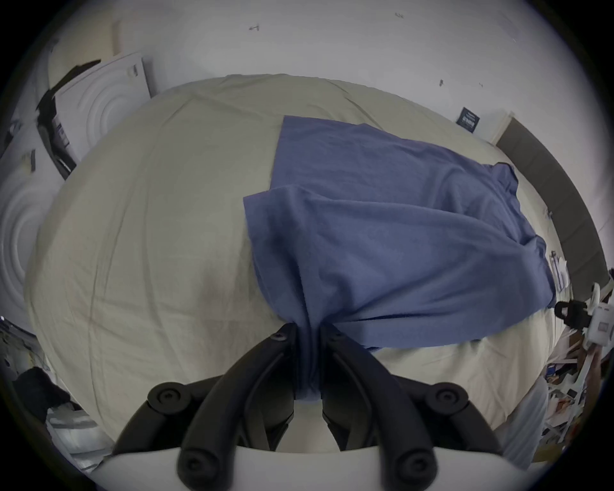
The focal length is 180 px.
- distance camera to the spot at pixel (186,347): 11.8 cm
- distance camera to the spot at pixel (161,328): 12.6 cm
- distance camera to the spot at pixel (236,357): 11.7 cm
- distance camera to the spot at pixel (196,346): 12.0 cm
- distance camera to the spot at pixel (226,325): 13.1 cm
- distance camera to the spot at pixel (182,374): 10.4 cm
